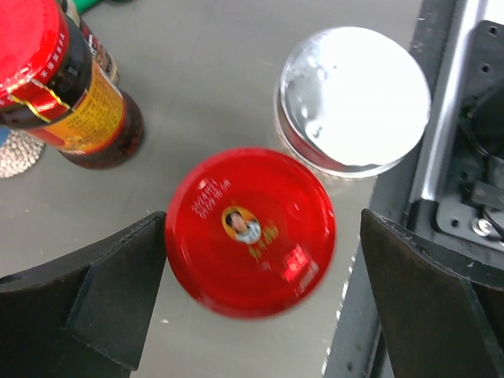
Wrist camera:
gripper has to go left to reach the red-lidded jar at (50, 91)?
Yes

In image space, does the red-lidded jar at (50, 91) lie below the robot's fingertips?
No

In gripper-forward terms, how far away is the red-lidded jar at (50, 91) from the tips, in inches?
About 1.6in

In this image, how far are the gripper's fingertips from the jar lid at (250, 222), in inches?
About 1.1in

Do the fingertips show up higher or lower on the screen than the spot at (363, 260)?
Higher

